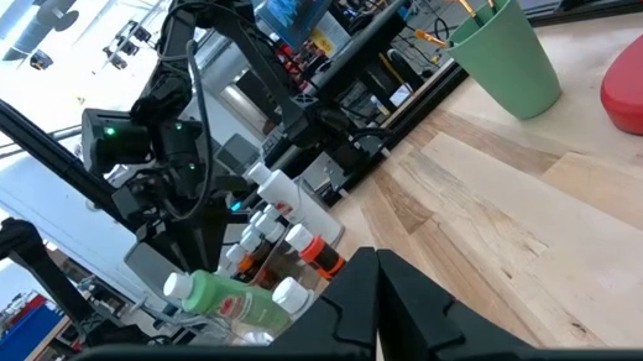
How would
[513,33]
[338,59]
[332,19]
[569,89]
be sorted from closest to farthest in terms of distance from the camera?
[513,33] → [569,89] → [338,59] → [332,19]

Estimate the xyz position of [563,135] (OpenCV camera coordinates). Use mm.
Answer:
(239, -45, 388)

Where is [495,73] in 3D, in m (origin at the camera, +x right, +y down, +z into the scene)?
(0.185, -0.114, 0.424)

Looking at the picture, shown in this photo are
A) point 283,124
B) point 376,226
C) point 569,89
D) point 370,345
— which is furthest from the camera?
point 283,124

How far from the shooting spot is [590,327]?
232 millimetres

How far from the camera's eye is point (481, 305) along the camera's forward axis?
1.012ft

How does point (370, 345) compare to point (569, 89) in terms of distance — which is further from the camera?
point (569, 89)

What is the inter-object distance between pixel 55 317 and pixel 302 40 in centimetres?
287.9

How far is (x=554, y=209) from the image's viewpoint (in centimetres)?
32.5

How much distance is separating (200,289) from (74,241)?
3.70 metres

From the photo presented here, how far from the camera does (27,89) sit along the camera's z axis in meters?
4.22

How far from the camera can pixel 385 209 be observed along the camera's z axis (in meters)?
0.58

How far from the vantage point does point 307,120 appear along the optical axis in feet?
2.28

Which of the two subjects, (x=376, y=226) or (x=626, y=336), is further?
(x=376, y=226)

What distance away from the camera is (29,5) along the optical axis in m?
3.88

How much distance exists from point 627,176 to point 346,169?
1.649 ft

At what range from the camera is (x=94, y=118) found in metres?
0.49

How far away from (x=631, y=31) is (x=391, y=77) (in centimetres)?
100.4

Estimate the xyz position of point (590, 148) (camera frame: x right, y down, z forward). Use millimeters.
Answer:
(236, -28, 343)

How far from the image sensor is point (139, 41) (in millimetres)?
4564

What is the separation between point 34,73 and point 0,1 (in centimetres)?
69.4

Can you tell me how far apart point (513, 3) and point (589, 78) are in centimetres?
12.0

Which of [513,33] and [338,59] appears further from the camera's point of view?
[338,59]
